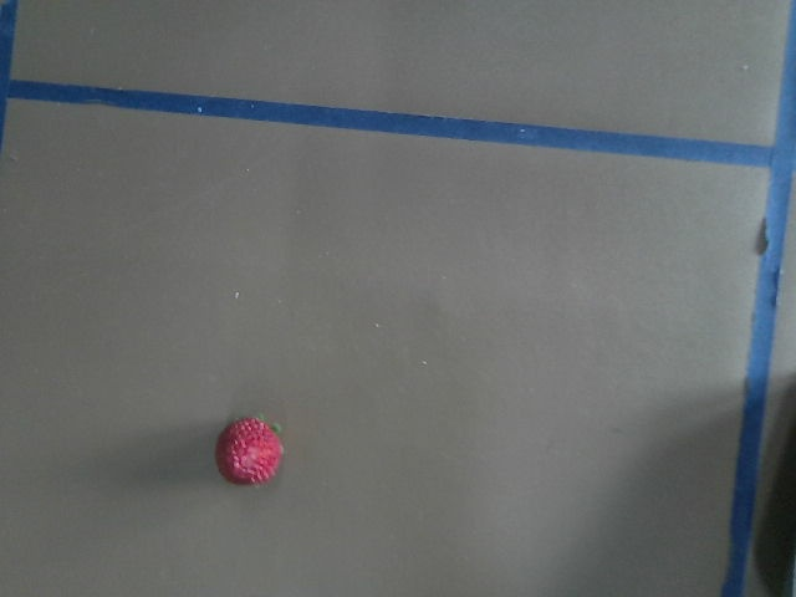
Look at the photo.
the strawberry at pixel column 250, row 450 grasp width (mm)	31
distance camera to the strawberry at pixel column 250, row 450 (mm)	266
